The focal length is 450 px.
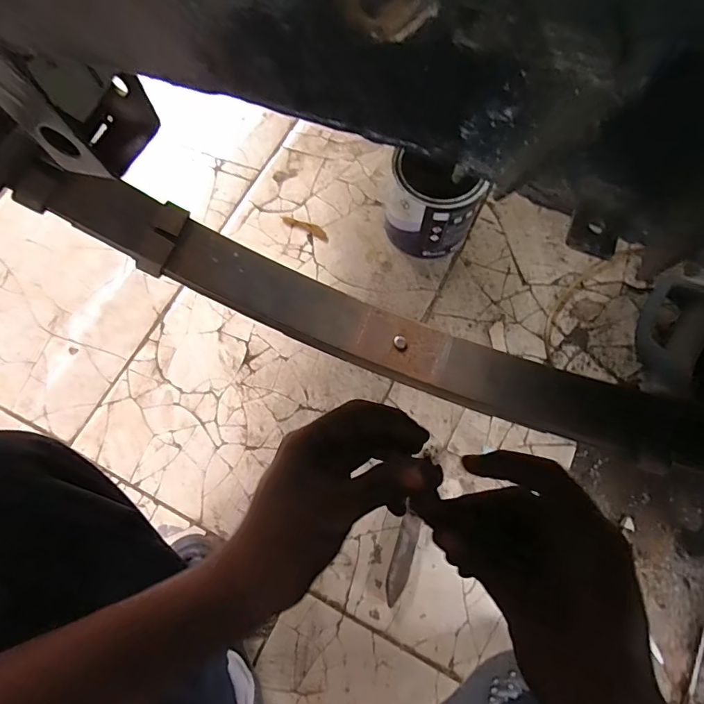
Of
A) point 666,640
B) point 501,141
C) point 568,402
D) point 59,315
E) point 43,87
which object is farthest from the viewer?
point 59,315

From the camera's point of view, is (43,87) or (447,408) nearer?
(43,87)

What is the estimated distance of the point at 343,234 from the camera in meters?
0.795

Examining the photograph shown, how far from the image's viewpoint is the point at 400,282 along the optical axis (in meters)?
0.769

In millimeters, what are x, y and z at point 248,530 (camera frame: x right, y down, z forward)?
(-61, 105, 267)

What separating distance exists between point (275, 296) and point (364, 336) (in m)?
0.103

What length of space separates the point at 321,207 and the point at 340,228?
2.26 inches

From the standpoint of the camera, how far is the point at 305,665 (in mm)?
594

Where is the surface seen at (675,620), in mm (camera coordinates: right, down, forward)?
(443, 367, 617)

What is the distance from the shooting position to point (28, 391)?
0.714 metres

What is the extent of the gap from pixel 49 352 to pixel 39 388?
5.9 cm

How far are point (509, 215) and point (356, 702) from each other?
0.770m

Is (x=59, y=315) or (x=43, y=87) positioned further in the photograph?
(x=59, y=315)

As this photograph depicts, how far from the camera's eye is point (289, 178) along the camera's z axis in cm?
83.1

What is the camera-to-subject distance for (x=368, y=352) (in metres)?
0.484

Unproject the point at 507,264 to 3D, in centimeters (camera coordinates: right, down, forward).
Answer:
(26.7, -15.1, 77.4)

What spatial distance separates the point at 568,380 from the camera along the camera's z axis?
45.9 centimetres

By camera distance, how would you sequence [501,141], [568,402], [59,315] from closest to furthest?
[501,141], [568,402], [59,315]

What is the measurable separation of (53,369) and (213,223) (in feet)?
1.161

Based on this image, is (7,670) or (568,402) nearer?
(7,670)

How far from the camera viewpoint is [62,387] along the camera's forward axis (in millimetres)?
714

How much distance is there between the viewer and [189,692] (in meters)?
0.357

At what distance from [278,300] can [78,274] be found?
19.28 inches
